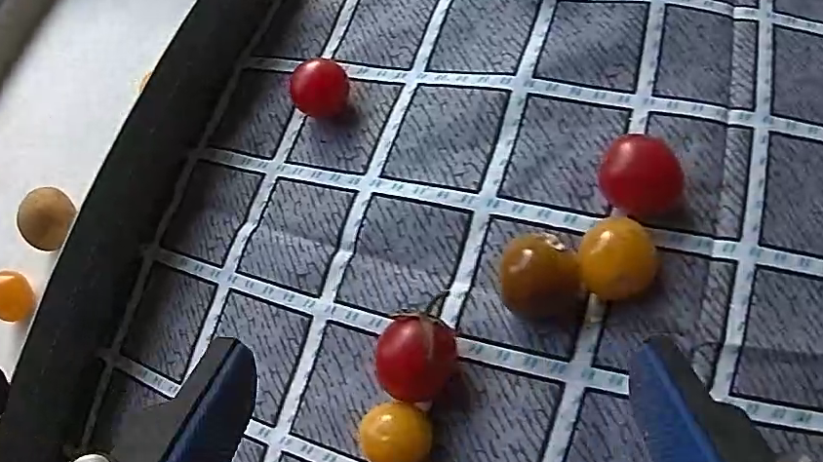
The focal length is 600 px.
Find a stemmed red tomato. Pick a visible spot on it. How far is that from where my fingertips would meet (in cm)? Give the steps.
Where the fingertips would meet: pixel (444, 357), depth ≈ 12.9 cm
Stemmed red tomato: pixel (415, 358), depth ≈ 14.9 cm
Forward = object depth - fingertip depth = 14.9 - 12.9 = 2.0 cm
Right of the fingertips ≈ -0.7 cm
Down from the fingertips ≈ 0.6 cm
Straight-line distance = √(forward² + right² + down²) = √(2.0² + (-0.7)² + 0.6²) = 2.2 cm
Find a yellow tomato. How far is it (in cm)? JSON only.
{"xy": [394, 437], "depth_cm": 14.5}
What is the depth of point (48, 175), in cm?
24.2
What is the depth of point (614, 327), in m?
0.155
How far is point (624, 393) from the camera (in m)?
0.146
